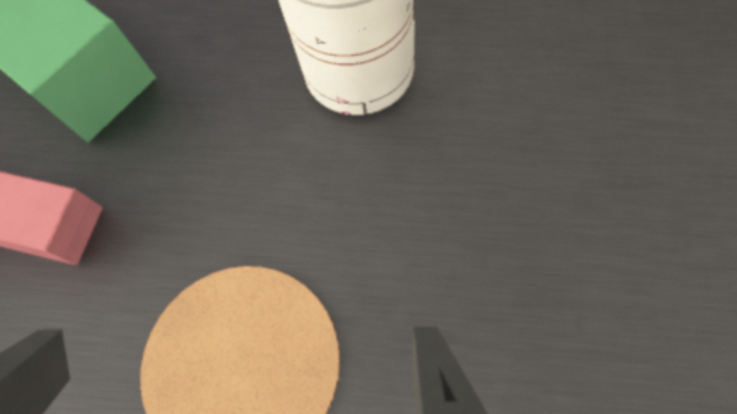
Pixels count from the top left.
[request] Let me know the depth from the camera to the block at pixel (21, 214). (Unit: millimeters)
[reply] 314 millimeters, roughly.
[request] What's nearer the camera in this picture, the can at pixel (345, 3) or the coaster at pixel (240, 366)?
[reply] Pretty sure it's the can.
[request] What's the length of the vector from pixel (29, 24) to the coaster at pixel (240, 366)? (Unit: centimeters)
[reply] I get 21.1 centimeters.
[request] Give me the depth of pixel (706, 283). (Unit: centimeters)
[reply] Depth: 30.5 centimeters.
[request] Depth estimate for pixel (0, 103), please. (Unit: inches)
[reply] The depth is 14.8 inches.
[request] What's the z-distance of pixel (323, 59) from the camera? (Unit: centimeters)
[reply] Somewhere near 29.9 centimeters.
